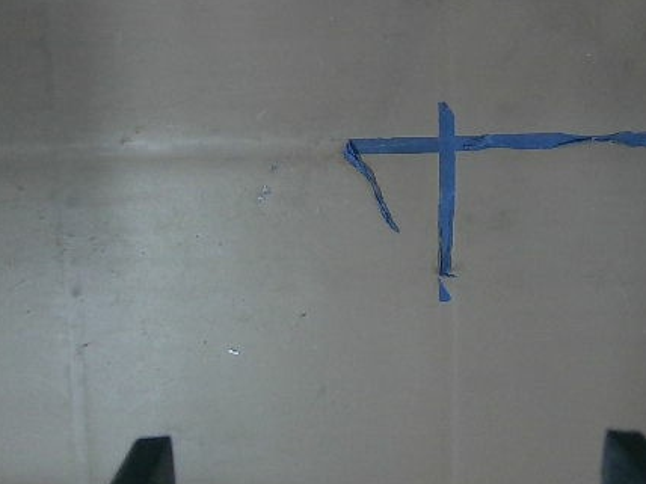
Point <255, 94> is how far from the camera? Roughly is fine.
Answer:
About 44 cm.
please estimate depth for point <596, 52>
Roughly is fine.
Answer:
Point <596, 52> sits about 42 cm away.
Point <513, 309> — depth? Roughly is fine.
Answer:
The camera is 45 cm from point <513, 309>.
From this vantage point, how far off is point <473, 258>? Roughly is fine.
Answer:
I'd say 45 cm.
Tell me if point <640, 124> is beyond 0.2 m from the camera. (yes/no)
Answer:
yes
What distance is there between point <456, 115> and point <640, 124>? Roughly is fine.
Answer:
~11 cm
